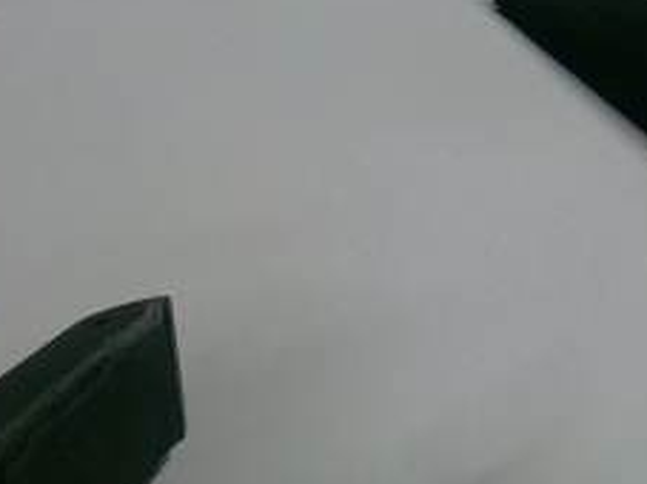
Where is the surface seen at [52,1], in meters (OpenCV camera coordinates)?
(-0.104, -0.094, 0.268)

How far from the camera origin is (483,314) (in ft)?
0.646

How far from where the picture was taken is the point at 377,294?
195mm

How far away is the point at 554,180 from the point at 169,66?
162mm

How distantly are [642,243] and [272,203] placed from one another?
151 mm

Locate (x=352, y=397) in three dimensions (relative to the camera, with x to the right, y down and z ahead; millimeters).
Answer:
(8, 43, 168)

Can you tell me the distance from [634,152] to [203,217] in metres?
0.209

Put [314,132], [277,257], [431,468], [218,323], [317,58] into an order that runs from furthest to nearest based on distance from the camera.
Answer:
[317,58] → [314,132] → [277,257] → [218,323] → [431,468]

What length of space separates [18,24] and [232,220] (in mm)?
119

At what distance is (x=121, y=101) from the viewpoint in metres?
0.234

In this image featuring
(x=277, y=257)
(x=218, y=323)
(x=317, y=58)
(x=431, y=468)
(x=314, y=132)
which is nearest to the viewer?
(x=431, y=468)

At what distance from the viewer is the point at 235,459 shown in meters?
0.152

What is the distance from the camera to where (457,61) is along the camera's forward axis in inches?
12.13

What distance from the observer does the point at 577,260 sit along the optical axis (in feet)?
0.735

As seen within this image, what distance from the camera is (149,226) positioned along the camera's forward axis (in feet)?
0.647

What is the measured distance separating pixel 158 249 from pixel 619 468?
0.150 metres

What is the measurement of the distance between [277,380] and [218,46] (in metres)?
0.158

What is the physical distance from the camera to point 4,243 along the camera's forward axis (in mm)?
184

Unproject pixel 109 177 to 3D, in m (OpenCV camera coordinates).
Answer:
(-0.065, -0.020, 0.208)

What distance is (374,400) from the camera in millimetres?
169

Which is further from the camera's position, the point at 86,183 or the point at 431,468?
the point at 86,183

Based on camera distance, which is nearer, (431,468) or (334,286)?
(431,468)

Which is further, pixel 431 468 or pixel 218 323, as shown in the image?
pixel 218 323
